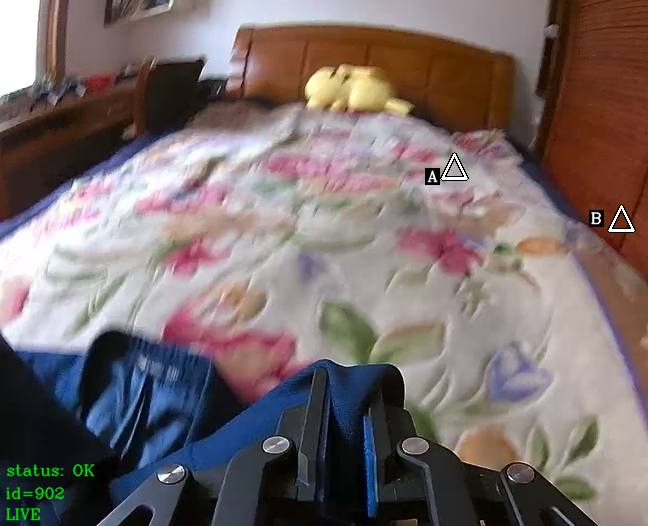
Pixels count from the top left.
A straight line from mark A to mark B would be 19.6 in long.
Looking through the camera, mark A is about 36.0 in away.
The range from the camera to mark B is 23.3 in.
